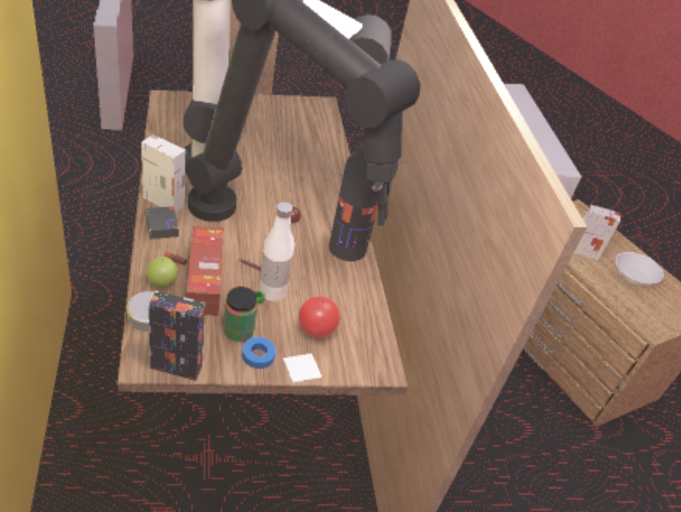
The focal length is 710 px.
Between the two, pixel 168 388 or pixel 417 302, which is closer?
pixel 168 388

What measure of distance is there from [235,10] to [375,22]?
1.260 feet

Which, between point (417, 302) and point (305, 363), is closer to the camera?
point (305, 363)

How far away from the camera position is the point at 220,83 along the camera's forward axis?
1.623 m

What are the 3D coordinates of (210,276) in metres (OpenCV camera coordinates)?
(-0.265, 0.041, 1.433)

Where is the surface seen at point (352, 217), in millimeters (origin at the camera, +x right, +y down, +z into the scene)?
(22, -83, 1548)

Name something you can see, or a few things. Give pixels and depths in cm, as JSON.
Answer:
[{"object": "bottle", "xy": [353, 210], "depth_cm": 153.6}, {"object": "jar", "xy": [240, 313], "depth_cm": 134.6}, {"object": "box", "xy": [176, 335], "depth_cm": 123.9}]

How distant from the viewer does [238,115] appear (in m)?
1.458

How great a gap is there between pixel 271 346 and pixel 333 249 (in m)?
0.331

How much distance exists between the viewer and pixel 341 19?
151.9cm

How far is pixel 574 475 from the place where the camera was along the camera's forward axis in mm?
2384

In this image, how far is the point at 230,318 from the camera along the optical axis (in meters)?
1.358

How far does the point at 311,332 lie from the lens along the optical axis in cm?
141.1

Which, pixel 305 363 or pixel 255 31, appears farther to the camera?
pixel 305 363

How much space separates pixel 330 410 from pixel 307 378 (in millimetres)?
1070

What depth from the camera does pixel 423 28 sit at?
6.159ft

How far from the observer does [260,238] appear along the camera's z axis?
1640 mm

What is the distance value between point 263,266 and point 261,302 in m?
0.082
